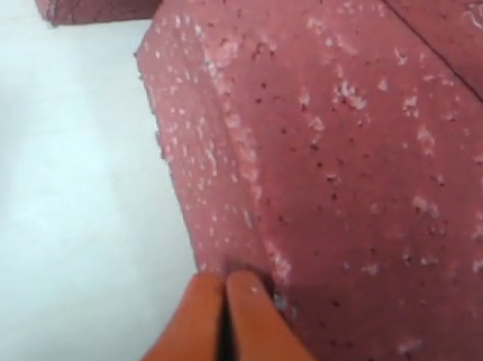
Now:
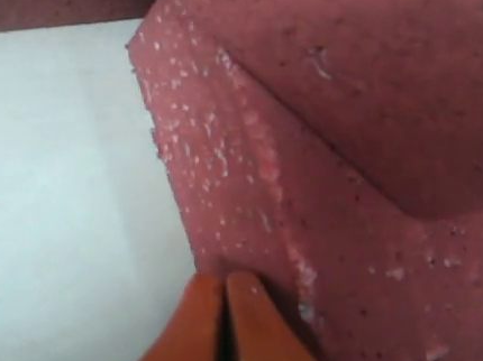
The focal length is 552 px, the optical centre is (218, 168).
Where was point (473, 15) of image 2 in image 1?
out of view
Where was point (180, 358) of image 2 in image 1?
on the gripper
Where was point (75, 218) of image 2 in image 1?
hidden
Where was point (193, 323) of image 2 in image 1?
on the gripper
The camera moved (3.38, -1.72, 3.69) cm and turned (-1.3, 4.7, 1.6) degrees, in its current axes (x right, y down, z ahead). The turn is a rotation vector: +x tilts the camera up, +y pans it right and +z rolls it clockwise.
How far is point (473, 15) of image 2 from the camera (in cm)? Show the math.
Match in image 1: out of view, so can't triangulate
Depth by eye: about 7.4 cm
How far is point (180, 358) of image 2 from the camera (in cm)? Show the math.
Match in image 1: it moves with the camera, so can't triangulate
Depth by eye: about 8.2 cm
